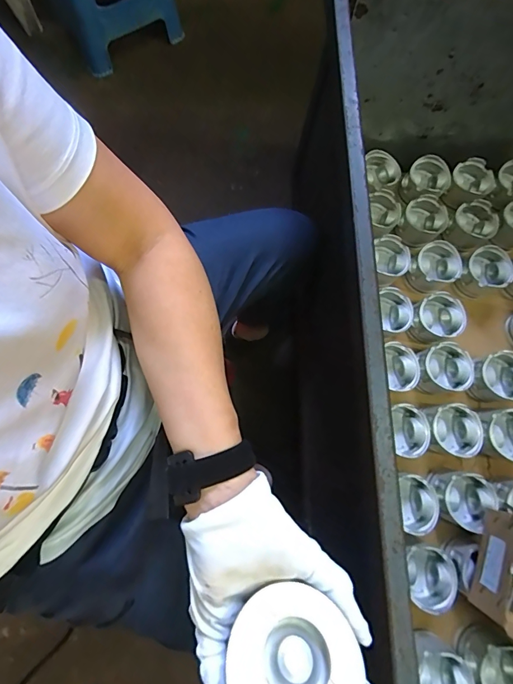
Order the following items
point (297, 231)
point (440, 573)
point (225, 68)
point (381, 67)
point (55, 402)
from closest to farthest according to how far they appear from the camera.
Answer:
point (55, 402), point (297, 231), point (381, 67), point (440, 573), point (225, 68)

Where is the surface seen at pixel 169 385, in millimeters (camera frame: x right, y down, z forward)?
(-69, 31, 310)

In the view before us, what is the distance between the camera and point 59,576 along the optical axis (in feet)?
1.287

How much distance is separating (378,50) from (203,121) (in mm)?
706

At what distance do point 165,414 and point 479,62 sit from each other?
2.570ft

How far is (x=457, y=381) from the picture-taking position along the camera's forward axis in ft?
2.680

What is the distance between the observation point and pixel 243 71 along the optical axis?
56.74 inches

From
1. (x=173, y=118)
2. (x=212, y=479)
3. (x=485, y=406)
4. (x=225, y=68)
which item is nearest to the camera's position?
(x=212, y=479)

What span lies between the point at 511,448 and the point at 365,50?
77.4cm

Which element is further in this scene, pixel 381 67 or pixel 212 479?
pixel 381 67

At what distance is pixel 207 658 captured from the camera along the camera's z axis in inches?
12.44

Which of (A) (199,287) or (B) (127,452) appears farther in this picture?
(B) (127,452)

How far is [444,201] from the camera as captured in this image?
0.908 meters

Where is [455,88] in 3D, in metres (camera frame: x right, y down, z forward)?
(0.372, -0.481, 0.697)

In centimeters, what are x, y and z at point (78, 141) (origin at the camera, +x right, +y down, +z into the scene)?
(-11.5, -12.9, 23.0)

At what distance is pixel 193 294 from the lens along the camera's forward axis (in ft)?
1.043

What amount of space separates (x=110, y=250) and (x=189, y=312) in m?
0.078

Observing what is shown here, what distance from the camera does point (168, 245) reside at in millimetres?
311

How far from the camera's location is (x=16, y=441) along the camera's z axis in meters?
0.223

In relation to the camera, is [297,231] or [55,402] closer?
[55,402]

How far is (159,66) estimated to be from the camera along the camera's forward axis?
3.887 feet

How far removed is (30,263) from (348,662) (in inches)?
13.00

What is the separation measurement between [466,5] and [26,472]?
788 millimetres
